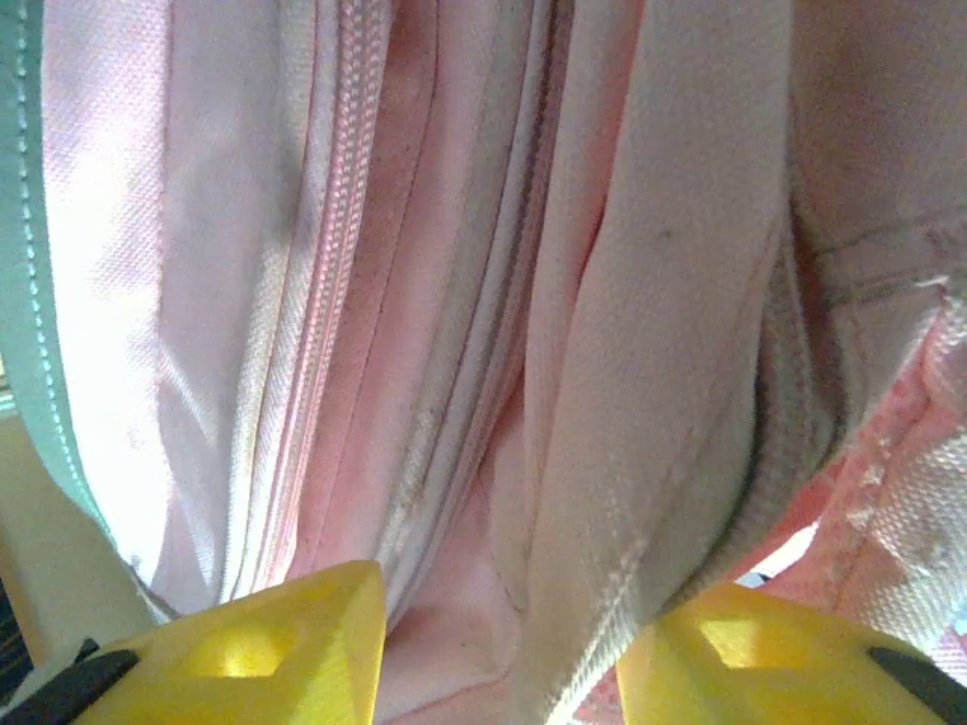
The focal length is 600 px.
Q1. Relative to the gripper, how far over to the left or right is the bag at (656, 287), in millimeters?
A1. Right: 17 millimeters

